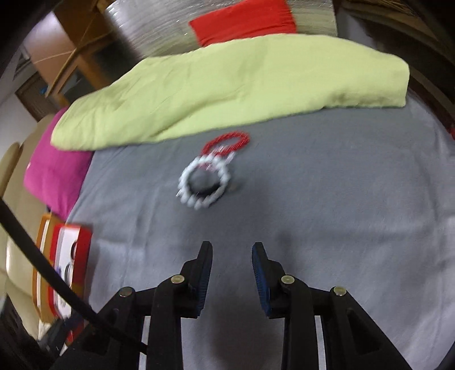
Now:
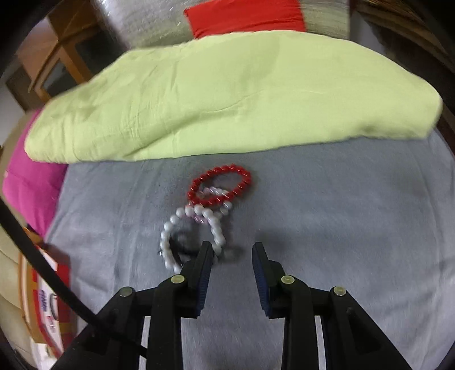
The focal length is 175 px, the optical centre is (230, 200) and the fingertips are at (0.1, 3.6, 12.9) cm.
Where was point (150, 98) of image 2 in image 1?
[171, 90]
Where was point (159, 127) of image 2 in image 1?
[178, 110]
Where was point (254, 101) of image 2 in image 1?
[249, 88]
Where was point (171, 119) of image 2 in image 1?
[188, 104]
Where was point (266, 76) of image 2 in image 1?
[258, 69]
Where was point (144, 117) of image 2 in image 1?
[167, 103]
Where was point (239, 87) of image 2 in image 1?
[237, 79]
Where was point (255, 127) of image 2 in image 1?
[251, 106]
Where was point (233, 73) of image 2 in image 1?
[233, 69]
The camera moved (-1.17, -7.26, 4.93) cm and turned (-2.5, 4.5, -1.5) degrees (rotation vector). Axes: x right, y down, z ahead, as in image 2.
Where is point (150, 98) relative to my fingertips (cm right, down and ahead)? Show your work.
Match in image 1: (171, 90)
Lens distortion: too large to triangulate
Depth ≈ 18.3 cm
Right of the camera ≈ -10.5 cm
Down from the camera ≈ -13.3 cm
Offset = (right, down, depth) − fingertips = (-10.5, -13.3, 18.3) − (0.1, 3.6, 12.9) = (-10.6, -16.9, 5.4) cm
Between the fingers? no
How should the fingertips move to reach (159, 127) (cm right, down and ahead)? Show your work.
Match in image 1: (178, 110)
Lens distortion: too large to triangulate
Depth ≈ 20.0 cm
Right of the camera ≈ -9.2 cm
Down from the camera ≈ -9.5 cm
Offset = (right, down, depth) − fingertips = (-9.2, -9.5, 20.0) − (0.1, 3.6, 12.9) = (-9.3, -13.1, 7.1) cm
Between the fingers? no
